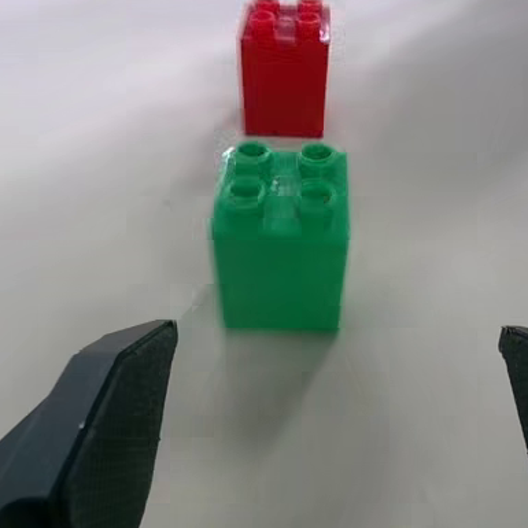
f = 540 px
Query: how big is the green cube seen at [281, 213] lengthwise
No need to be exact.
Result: approx. 5 centimeters
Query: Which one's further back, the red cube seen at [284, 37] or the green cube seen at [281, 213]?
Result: the red cube
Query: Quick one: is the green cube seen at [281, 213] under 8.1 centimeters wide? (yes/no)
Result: yes
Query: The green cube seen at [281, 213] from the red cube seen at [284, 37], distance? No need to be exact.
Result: approx. 10 centimeters
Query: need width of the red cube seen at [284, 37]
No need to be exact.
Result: approx. 3 centimeters
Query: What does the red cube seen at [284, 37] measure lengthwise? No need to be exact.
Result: approx. 5 centimeters
